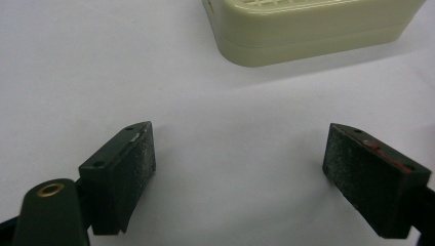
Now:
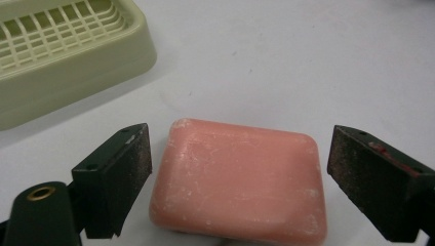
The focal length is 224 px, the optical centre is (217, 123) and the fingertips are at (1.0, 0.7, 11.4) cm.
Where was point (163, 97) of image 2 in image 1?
[422, 76]
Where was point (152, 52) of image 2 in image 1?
[407, 21]
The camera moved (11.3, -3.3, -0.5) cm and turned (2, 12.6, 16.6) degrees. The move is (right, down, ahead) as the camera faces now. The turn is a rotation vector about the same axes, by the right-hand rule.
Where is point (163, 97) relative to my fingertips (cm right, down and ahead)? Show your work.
Same point in image 1: (422, 76)
Lens distortion: small
With the camera's turn undone = (422, 76) rotated by (-2, -12.6, -16.6) degrees = (328, 49)
Disparity in x = 328 - 163 = 165 px
Pixels from centre = 328 - 217 = 111 px
Depth = (focal length * move right - pixels from centre * move ahead) / disparity = (224 * 11.3 - 111 * (-0.5)) / 165 = (2531.2 - (-55.5)) / 165 = 2586.7 / 165 = 15.7 cm
Right of the camera = (x - centre x) * depth / focal length = (163 - 217) * 15.7 / 224 = -3.8 cm
Down from the camera = (y - centre y) * depth / focal length = (97 - 123) * 15.7 / 224 = -1.8 cm
Offset = (right, down, depth) - fingertips = (-3.8, -1.8, 15.7) - (1.0, 0.7, 11.4) = (-4.8, -2.5, 4.3) cm
Is that point where the fingertips would close? no
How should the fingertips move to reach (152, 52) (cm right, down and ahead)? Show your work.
Same point in image 1: (407, 21)
Lens distortion: small
With the camera's turn undone = (407, 21) rotated by (-2, -12.6, -16.6) degrees = (304, 6)
Disparity in x = 304 - 152 = 152 px
Pixels from centre = 304 - 217 = 87 px
Depth = (focal length * move right - pixels from centre * move ahead) / disparity = (224 * 11.3 - 87 * (-0.5)) / 152 = (2531.2 - (-43.5)) / 152 = 2574.7 / 152 = 16.9 cm
Right of the camera = (x - centre x) * depth / focal length = (152 - 217) * 16.9 / 224 = -4.9 cm
Down from the camera = (y - centre y) * depth / focal length = (52 - 123) * 16.9 / 224 = -5.4 cm
Offset = (right, down, depth) - fingertips = (-4.9, -5.4, 16.9) - (1.0, 0.7, 11.4) = (-5.9, -6.1, 5.5) cm
Is that point where the fingertips would close? no
